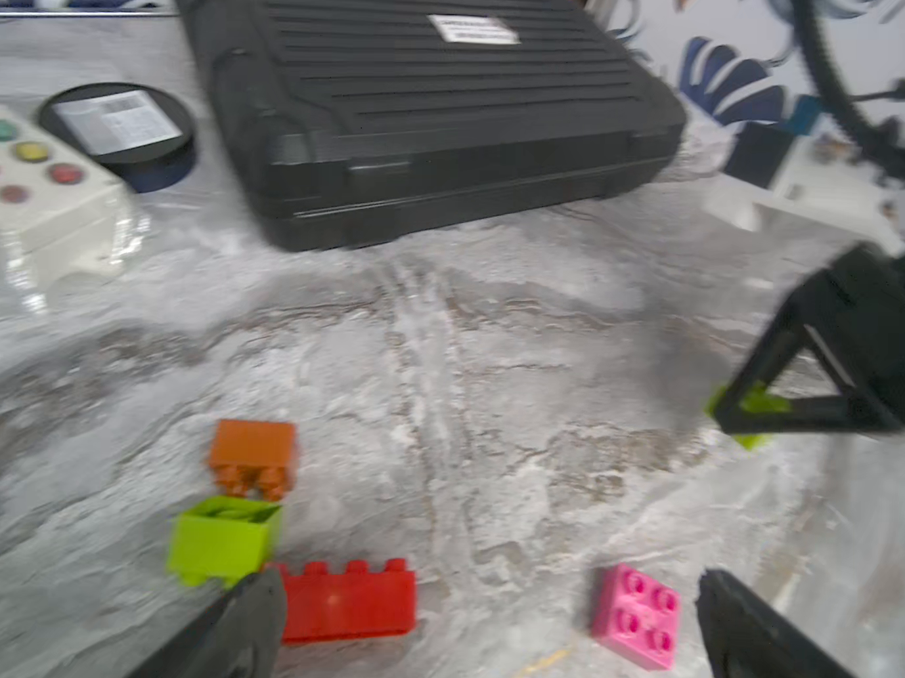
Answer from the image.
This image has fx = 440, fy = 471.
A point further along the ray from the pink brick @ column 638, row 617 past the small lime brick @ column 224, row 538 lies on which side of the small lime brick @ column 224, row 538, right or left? left
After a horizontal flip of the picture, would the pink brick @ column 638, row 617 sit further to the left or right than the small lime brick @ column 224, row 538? left
